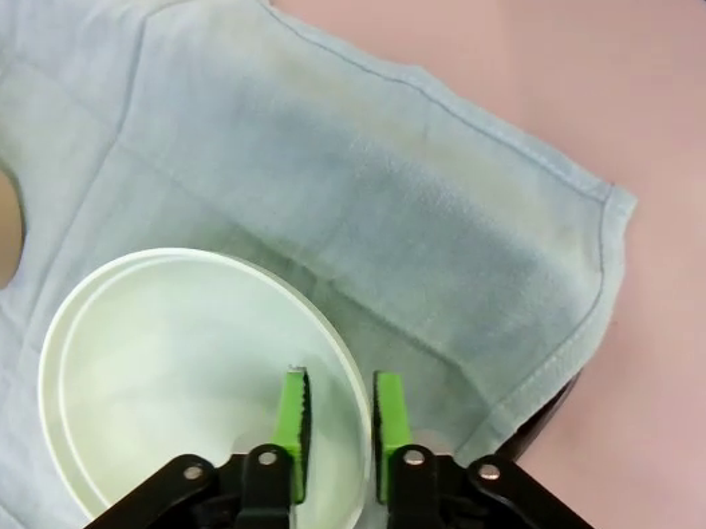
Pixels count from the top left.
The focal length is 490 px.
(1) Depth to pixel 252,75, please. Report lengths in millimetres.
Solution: Approximately 159 mm.
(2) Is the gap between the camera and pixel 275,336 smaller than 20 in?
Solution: Yes
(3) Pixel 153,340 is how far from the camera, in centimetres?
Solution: 16.7 cm.
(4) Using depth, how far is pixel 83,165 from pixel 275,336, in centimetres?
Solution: I get 12.1 cm.
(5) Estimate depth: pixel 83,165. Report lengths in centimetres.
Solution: That's 19.1 cm.
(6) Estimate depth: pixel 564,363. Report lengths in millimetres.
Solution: It's roughly 145 mm from the lens.
